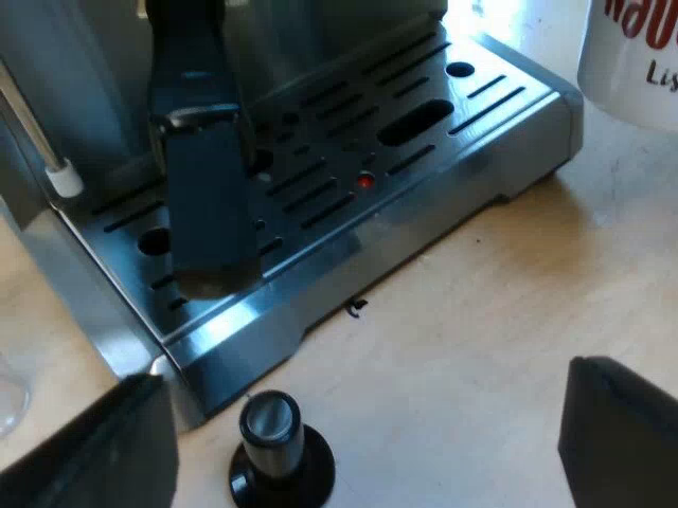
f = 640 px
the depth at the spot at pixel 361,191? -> 13.8 in
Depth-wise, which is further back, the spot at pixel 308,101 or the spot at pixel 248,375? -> the spot at pixel 308,101
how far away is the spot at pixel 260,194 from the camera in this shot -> 13.8 in
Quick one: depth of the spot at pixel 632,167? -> 17.3 in
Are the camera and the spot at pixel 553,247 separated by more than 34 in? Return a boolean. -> false
